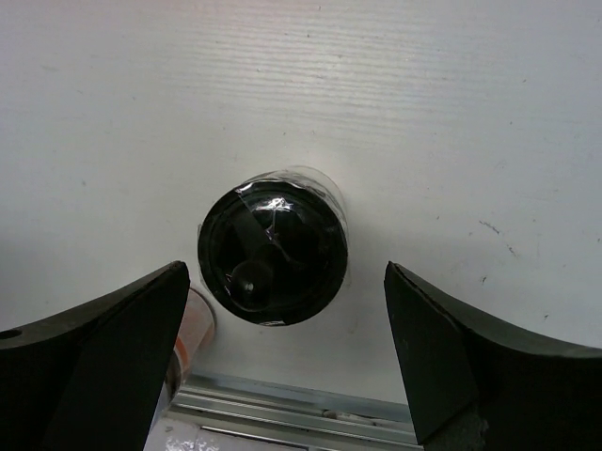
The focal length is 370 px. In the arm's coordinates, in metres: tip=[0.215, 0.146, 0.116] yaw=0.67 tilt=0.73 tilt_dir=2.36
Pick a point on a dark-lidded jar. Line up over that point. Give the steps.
Dark-lidded jar: pixel (273, 258)
Going straight down, the gripper lands at: (285, 272)
Offset right in the image ≈ -0.004 m
Offset up in the image ≈ 0.007 m
Image right, in the arm's axes = (cos(yaw), sin(yaw)) = (cos(0.67), sin(0.67)) = (0.784, 0.621)
Image up, in the arm's axes = (-sin(yaw), cos(yaw)) = (-0.621, 0.784)
Move = offset right × image right + offset up × image up = -0.004 × (0.784, 0.621) + 0.007 × (-0.621, 0.784) = (-0.007, 0.003) m
Goal = tip + move = (0.215, 0.146) + (-0.007, 0.003) = (0.208, 0.149) m
Length of the move = √((-0.007)² + 0.003²) = 0.008 m
Lined up already (within 0.02 m)? 0.008 < 0.02, so yes
